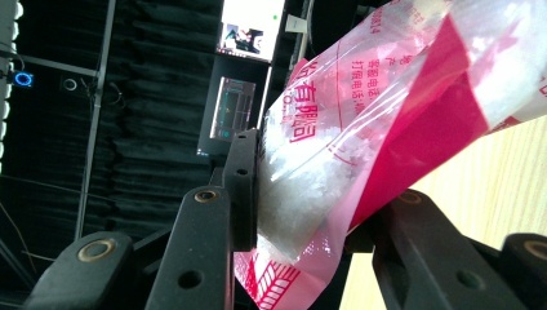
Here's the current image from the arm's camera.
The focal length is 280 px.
[INFO] depth at the point at <243, 22> (metres): 1.7
[INFO] depth reading for the point at <537, 156> (metres): 0.2
[INFO] more distant of the point at <93, 252> / the point at <132, 191>: point at <132, 191>
[INFO] distance the point at <537, 156> to the point at <90, 146> (metres): 2.6
